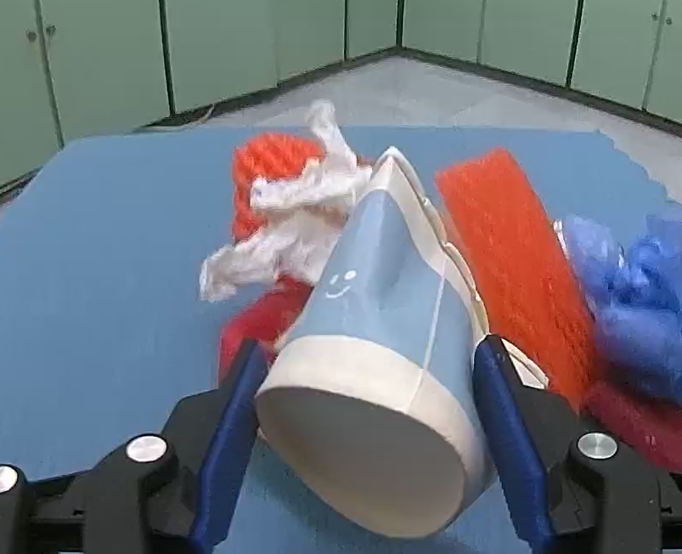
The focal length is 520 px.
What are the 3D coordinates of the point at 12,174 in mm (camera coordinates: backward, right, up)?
(-1299, -981, 270)

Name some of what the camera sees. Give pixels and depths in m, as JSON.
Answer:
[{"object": "blue table mat", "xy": [31, 358], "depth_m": 0.250}, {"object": "paper cup", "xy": [384, 341], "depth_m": 0.097}]

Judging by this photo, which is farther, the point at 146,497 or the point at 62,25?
the point at 62,25

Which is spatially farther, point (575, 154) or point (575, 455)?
point (575, 154)

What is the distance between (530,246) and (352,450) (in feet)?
0.494

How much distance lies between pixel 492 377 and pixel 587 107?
7.287 feet

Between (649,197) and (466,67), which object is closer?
(649,197)

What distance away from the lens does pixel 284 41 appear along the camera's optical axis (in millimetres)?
1865

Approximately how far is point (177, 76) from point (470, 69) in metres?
1.380

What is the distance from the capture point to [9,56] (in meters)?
1.127

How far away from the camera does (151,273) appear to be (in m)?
0.311

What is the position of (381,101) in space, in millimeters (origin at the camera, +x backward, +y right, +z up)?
(-1914, 154, 670)

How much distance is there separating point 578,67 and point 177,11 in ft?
5.219

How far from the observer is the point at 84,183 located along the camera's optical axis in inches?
15.77

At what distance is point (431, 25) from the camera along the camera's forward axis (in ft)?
7.368

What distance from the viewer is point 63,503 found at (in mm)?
70

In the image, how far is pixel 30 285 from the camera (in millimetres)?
297

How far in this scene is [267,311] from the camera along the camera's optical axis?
228 mm
